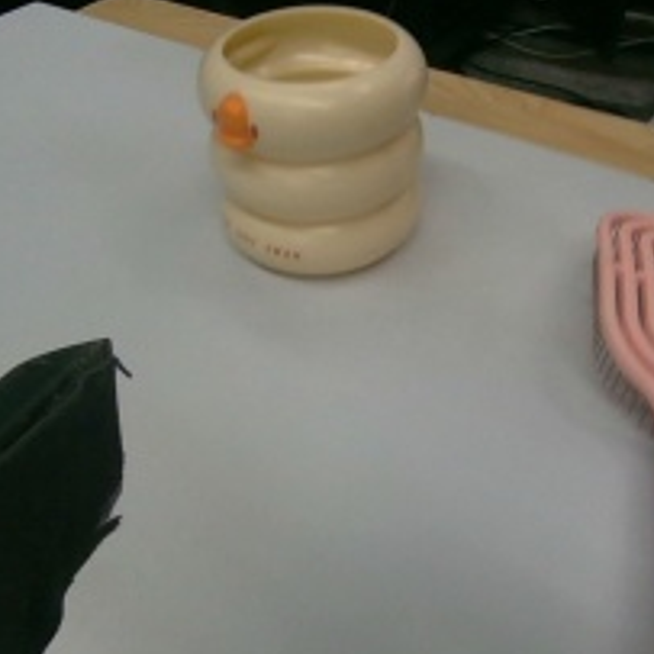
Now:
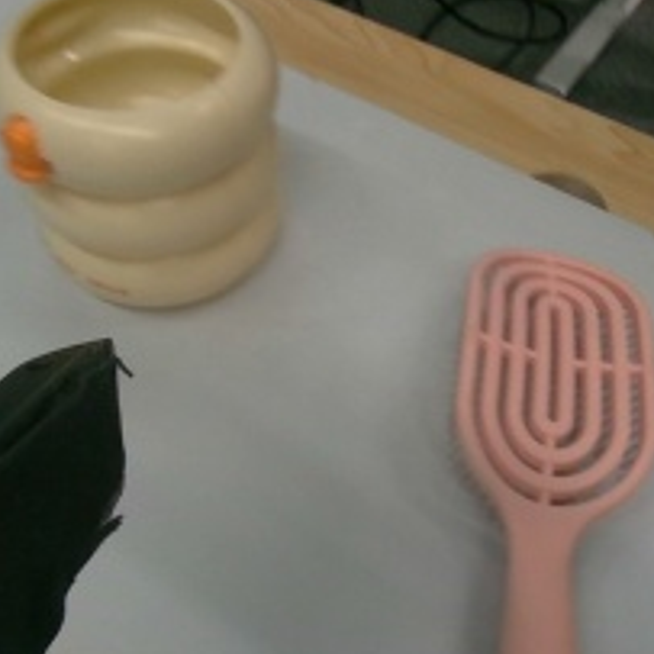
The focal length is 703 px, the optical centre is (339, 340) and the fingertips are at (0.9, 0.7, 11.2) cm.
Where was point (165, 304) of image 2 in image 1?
[324, 272]
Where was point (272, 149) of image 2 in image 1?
[417, 138]
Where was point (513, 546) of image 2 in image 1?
out of view
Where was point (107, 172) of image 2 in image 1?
[292, 133]
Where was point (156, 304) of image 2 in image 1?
[316, 272]
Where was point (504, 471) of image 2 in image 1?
out of view
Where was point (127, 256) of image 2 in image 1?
[299, 220]
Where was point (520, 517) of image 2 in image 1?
out of view
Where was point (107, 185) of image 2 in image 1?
[291, 148]
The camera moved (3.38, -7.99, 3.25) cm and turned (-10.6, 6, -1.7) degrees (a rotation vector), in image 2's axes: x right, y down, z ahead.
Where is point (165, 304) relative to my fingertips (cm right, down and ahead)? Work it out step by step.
Same point in image 1: (324, 272)
Lens distortion: small
Corrected for the turn = (324, 272) rotated by (10.6, -6, 1.7) degrees = (252, 134)
Shift in y = 134 − 304 = -170 px
Pixels from centre = 134 − 340 = -206 px
Depth = (focal length × move down − pixels from centre × move ahead) / shift = (703 × (-7.99) − (-206) × 3.25) / (-170) = (-5616.97 − (-669.5)) / (-170) = -4947.47 / (-170) = 29.1 cm
Right of the camera = (x − centre x) × depth / focal length = (165 − 339) × 29.1 / 703 = -7.2 cm
Down from the camera = (y − centre y) × depth / focal length = (304 − 340) × 29.1 / 703 = -1.5 cm
Offset = (right, down, depth) − fingertips = (-7.2, -1.5, 29.1) − (0.9, 0.7, 11.2) = (-8.1, -2.2, 17.9) cm
Between the fingers? no
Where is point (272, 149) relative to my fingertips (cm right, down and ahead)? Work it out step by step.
Same point in image 1: (417, 138)
Lens distortion: small
Corrected for the turn = (417, 138) rotated by (10.6, -6, 1.7) degrees = (354, -9)
Shift in y = -9 − 149 = -158 px
Pixels from centre = -9 − 340 = -349 px
Depth = (focal length × move down − pixels from centre × move ahead) / shift = (703 × (-7.99) − (-349) × 3.25) / (-158) = (-5616.97 − (-1134.25)) / (-158) = -4482.72 / (-158) = 28.4 cm
Right of the camera = (x − centre x) × depth / focal length = (272 − 339) × 28.4 / 703 = -2.7 cm
Down from the camera = (y − centre y) × depth / focal length = (149 − 340) × 28.4 / 703 = -7.7 cm
Offset = (right, down, depth) − fingertips = (-2.7, -7.7, 28.4) − (0.9, 0.7, 11.2) = (-3.6, -8.4, 17.2) cm
Between the fingers? no
